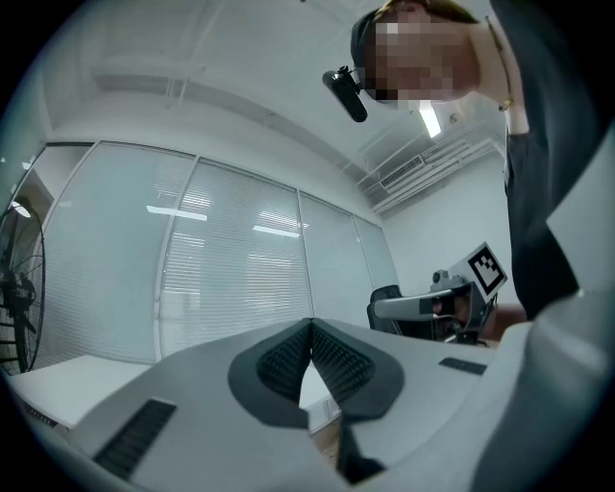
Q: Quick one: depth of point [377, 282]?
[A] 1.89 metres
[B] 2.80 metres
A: [A]
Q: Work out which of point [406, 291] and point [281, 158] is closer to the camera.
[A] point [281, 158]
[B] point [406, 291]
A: [A]
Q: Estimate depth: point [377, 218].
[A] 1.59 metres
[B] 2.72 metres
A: [B]
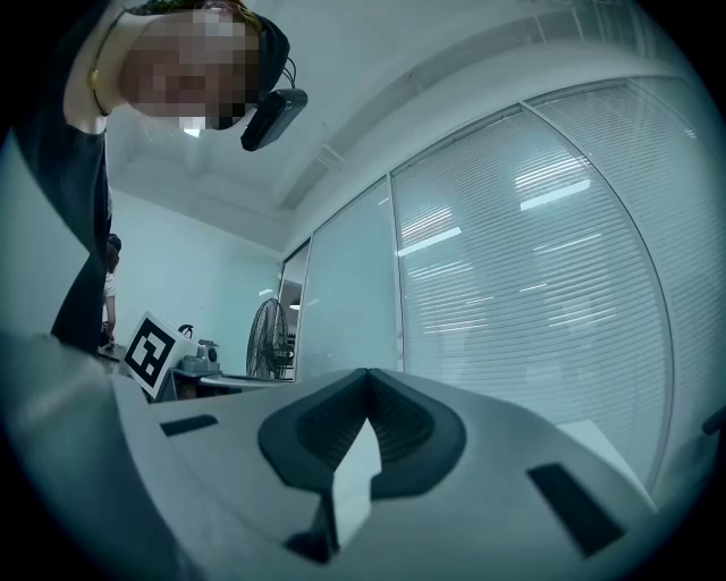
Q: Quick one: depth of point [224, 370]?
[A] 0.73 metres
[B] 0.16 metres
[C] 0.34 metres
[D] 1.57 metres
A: [D]
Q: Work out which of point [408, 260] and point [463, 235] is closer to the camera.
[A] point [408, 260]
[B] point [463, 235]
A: [B]
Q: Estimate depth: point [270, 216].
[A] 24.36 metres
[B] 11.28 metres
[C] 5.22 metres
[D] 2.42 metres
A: [D]
